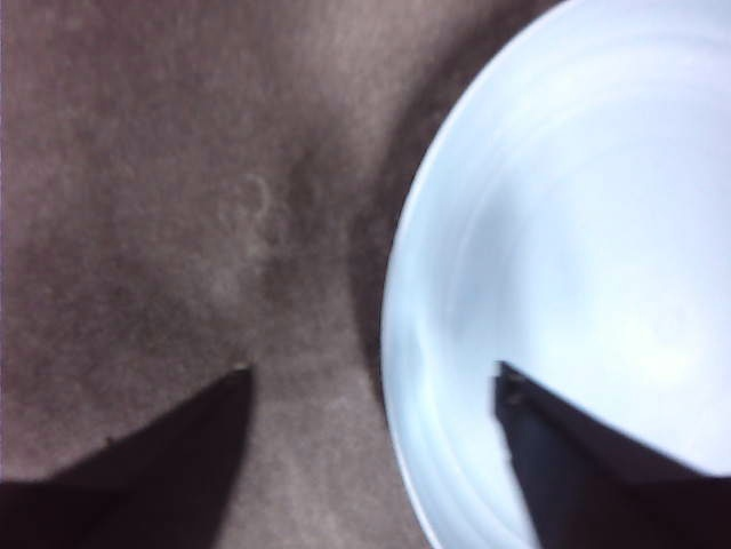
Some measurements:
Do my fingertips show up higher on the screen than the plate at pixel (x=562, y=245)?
no
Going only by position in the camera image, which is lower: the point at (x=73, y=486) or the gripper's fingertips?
the point at (x=73, y=486)
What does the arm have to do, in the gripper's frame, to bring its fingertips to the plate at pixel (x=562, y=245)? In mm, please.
59 mm right, 23 mm up and 41 mm forward
